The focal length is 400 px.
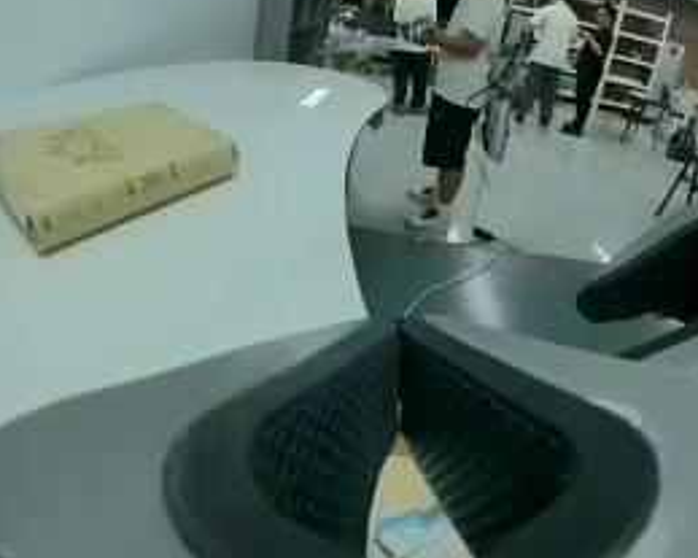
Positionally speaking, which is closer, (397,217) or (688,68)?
(397,217)

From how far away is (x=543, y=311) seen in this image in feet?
4.78

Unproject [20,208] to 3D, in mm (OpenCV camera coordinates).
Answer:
(-264, -35, 286)

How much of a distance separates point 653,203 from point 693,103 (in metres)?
1.84

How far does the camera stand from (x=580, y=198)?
2.77 m

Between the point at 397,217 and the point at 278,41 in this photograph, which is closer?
the point at 278,41

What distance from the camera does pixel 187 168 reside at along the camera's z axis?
381mm

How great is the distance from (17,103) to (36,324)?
0.46 meters

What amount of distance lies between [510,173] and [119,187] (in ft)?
10.26

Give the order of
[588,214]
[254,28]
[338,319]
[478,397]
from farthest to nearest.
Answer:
[588,214], [254,28], [338,319], [478,397]

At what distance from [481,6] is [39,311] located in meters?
1.94

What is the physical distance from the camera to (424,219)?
2275 millimetres

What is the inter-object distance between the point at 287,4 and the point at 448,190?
1.39 meters

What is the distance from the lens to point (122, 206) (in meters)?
0.34

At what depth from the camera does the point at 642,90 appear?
3.56 meters

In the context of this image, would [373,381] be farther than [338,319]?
No

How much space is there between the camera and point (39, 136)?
1.138 feet

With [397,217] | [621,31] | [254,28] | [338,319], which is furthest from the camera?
[621,31]

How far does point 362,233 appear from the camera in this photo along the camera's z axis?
1717 mm

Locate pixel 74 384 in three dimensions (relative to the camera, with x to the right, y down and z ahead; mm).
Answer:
(-160, 72, 234)

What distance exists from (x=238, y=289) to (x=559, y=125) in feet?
15.87

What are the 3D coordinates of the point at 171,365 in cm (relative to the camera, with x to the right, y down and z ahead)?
(-11.0, 5.8, 26.1)

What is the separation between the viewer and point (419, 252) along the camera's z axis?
1668mm
